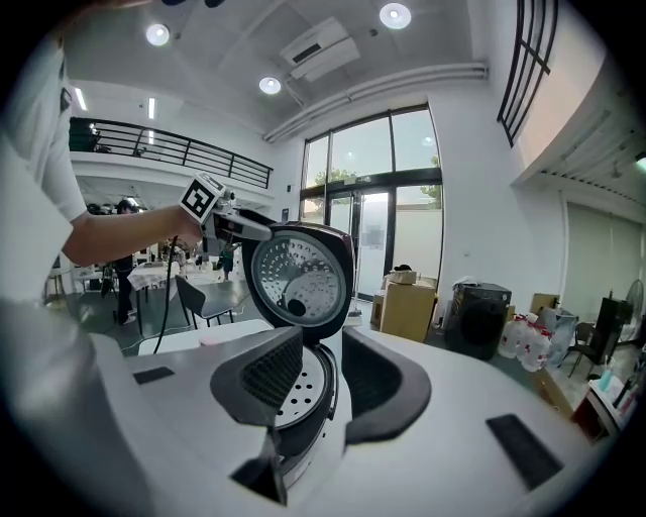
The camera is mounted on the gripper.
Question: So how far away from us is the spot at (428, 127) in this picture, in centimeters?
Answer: It's 223.8 centimeters away.

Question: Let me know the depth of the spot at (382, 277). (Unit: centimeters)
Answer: About 298.4 centimeters from the camera.

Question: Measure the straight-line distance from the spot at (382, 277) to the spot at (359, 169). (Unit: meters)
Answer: approx 2.463 meters

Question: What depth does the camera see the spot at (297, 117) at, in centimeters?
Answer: Maybe 335.9 centimeters.

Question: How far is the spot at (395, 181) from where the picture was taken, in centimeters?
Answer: 273.2 centimeters.

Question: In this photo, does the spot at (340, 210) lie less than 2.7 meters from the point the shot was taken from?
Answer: No

